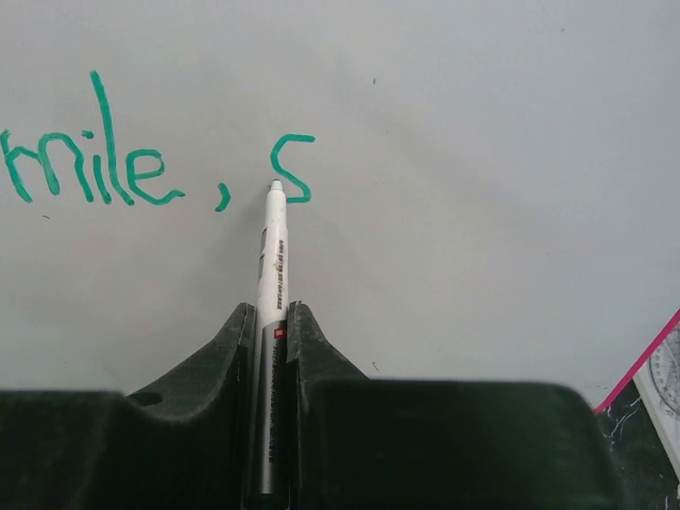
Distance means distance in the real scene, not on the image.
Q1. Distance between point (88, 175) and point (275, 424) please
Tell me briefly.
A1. Looks like 143 millimetres.

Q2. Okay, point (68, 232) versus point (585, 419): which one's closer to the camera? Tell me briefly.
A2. Point (585, 419), it seems.

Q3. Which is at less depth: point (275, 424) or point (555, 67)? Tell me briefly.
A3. Looks like point (275, 424).

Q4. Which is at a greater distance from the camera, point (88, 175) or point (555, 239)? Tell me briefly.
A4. Point (555, 239), I'd say.

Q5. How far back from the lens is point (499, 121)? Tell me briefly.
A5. It's roughly 191 millimetres from the lens.

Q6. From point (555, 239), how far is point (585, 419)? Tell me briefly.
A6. approx 220 millimetres

